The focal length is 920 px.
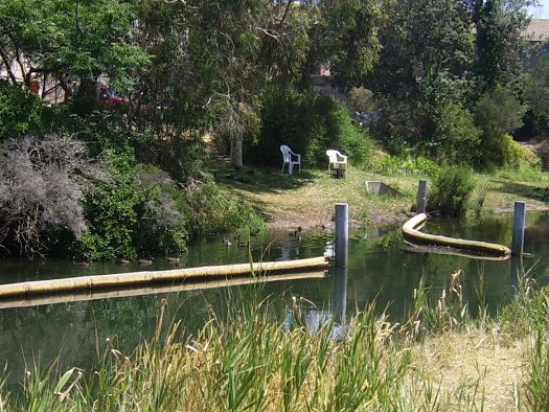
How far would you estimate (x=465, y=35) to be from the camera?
117ft

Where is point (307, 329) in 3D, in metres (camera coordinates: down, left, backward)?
(0.80, -0.21, -5.91)

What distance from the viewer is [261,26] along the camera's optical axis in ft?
75.1

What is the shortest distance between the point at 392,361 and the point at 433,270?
10974mm

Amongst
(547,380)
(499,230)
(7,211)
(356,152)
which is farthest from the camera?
(356,152)

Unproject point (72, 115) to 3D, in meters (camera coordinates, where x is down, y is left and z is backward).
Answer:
(-1.73, 3.87, -17.61)

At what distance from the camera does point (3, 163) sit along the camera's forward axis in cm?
1553

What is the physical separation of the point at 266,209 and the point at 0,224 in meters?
8.00

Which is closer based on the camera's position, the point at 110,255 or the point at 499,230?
the point at 110,255

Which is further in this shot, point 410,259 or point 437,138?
point 437,138

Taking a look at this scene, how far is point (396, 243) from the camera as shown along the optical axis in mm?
20040

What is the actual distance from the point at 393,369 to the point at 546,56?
86.3ft

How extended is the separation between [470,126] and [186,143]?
15.0 meters

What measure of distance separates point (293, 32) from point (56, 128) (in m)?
8.15

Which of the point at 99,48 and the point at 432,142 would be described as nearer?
the point at 99,48

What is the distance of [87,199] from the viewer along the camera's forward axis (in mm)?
16369

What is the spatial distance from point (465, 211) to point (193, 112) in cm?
893

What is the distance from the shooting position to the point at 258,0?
20.2 metres

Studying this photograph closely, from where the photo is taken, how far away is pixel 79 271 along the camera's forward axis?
50.5ft

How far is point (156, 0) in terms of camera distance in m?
19.3

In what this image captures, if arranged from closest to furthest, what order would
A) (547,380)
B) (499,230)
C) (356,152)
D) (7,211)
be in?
(547,380) → (7,211) → (499,230) → (356,152)

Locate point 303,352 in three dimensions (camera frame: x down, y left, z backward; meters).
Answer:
(0.89, -0.18, -5.59)

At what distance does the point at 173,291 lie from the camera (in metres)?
14.0
